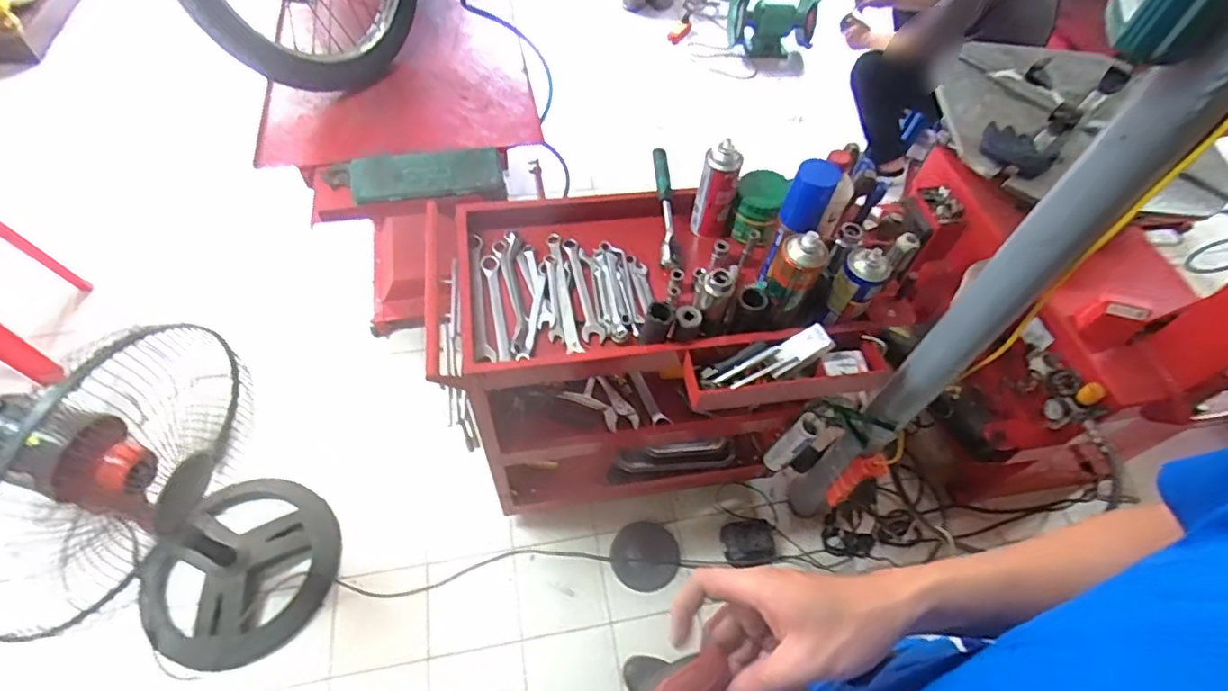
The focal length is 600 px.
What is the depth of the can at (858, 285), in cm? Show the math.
Edge pixels: (879, 248), (831, 324)
Actual size across the view ~ 13.8 cm
Size in the image = sqrt((879 - 831)**2 + (324 - 248)**2) = 90 px
Depth = focal length * actual size / size in the image = 600 * 13.8 / 90 = 92.0 cm
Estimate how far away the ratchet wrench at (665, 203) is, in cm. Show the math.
Edge pixels: (661, 148), (670, 269)
Actual size across the view ~ 21.9 cm
Size in the image = sqrt((670 - 661)**2 + (269 - 148)**2) = 121 px
Depth = focal length * actual size / size in the image = 600 * 21.9 / 121 = 108.6 cm
